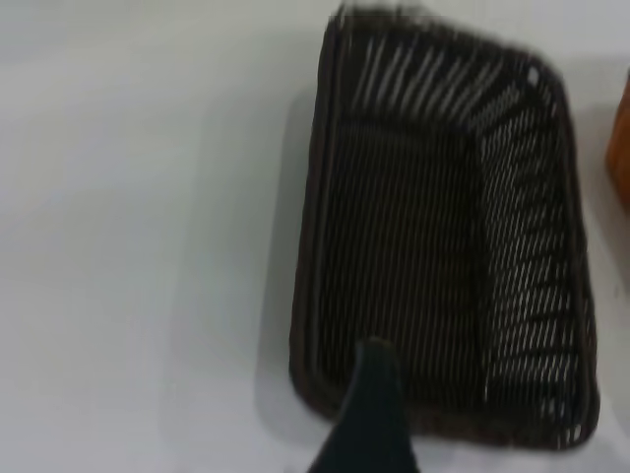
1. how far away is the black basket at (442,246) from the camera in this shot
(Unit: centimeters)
49.3 cm
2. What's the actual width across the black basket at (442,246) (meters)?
0.199 m
